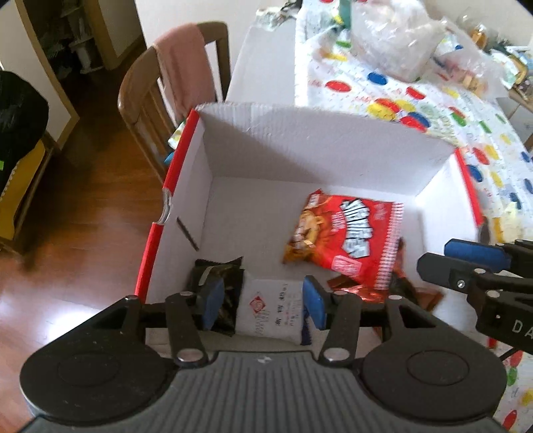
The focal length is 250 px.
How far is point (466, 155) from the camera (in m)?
0.335
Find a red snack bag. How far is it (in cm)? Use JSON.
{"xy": [346, 233], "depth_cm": 22.4}
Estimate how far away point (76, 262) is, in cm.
99.7
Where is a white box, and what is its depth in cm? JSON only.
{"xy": [300, 150], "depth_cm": 25.0}
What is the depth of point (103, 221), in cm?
108.7
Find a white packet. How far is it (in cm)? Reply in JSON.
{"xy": [270, 310], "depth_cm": 21.9}
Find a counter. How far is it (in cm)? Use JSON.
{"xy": [266, 67], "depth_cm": 42.0}
